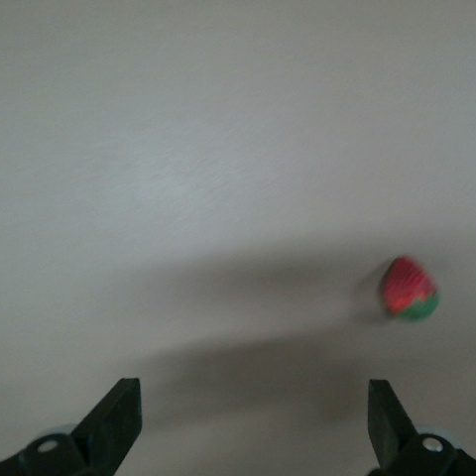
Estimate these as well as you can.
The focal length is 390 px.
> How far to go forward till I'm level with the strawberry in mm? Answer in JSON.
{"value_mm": 67}
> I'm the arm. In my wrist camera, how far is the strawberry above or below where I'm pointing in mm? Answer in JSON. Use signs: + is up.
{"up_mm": 25}
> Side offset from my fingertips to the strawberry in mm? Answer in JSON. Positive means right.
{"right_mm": 88}
